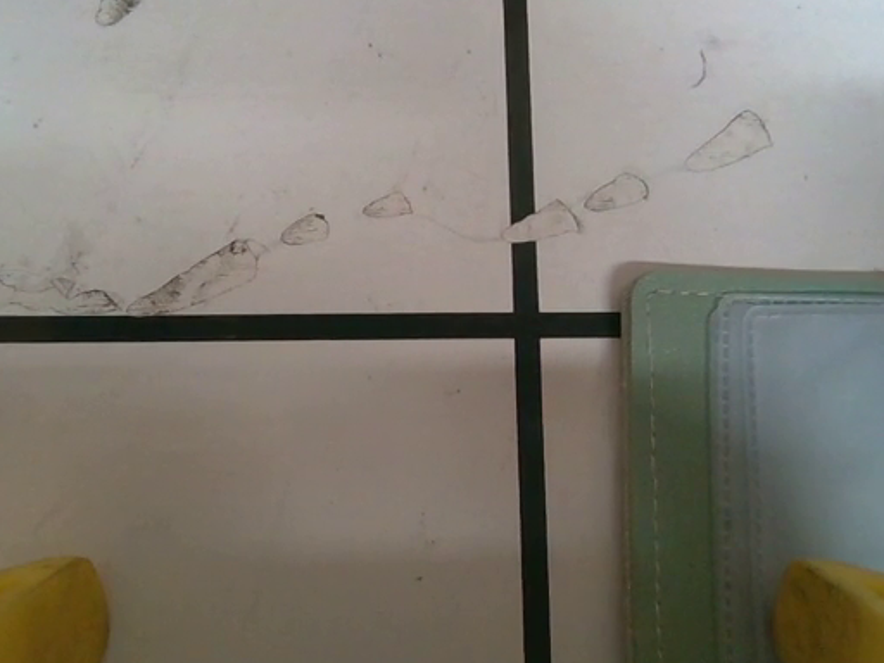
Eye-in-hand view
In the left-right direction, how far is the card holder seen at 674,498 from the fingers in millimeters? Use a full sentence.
Laterally, the card holder seen at 674,498 lies away from the gripper tips by 35 millimetres to the right.
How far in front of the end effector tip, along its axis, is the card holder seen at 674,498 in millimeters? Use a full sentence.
Depth-wise, along the approach, the card holder seen at 674,498 lies in front of the fingers by 12 millimetres.
